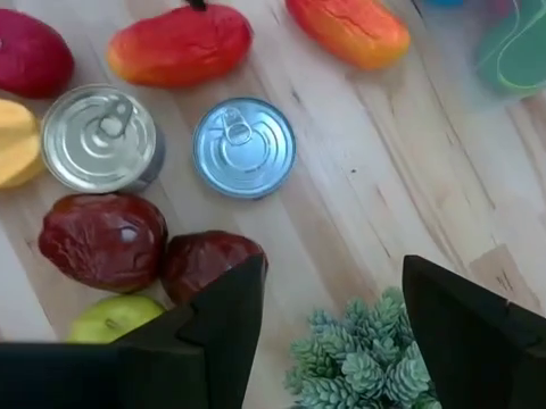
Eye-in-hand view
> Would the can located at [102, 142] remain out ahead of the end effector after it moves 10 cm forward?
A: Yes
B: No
A: Yes
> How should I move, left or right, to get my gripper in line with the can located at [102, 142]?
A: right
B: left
B: left
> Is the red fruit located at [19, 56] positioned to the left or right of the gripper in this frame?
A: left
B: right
A: left
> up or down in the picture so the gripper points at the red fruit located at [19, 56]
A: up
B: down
A: up
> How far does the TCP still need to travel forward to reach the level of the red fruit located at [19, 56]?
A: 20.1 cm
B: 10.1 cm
A: 20.1 cm
